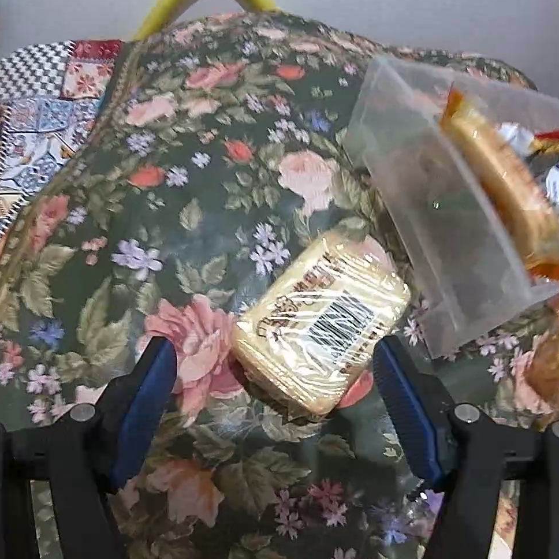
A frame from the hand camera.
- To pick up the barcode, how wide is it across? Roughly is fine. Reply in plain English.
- The true width of the barcode is 19 millimetres.
